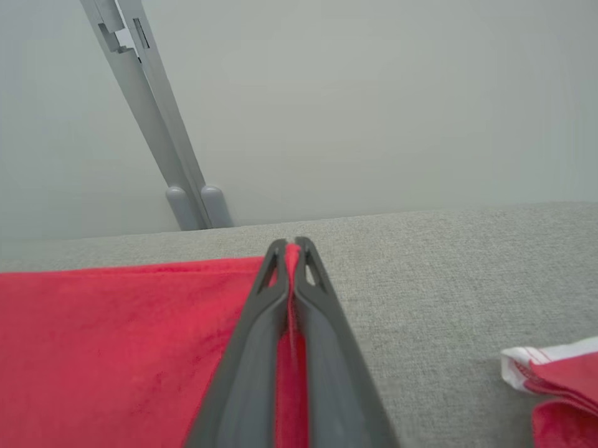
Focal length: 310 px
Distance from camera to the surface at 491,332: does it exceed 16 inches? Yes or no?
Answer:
no
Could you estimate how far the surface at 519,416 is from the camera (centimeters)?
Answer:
14.5 centimeters
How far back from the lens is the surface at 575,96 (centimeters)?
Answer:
44.5 centimeters
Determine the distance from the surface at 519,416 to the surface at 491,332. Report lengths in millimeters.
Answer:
44 millimeters
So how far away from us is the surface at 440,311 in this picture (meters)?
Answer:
0.190 meters
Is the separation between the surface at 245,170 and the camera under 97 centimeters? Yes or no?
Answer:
yes
